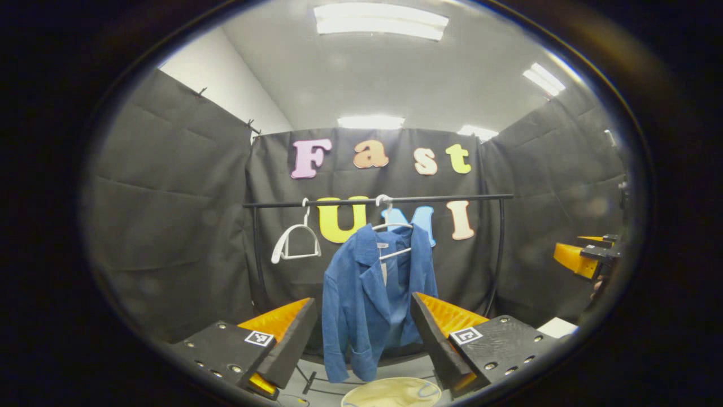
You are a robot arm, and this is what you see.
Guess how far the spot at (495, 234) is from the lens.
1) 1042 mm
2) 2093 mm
1
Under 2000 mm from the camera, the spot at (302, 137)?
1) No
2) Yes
2
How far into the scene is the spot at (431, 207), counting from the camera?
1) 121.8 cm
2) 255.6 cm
1
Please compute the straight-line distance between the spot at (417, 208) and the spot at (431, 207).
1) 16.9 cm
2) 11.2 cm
2
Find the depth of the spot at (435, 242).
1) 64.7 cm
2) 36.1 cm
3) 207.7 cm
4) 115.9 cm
4
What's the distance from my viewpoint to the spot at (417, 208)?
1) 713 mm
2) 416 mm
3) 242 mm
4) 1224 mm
4
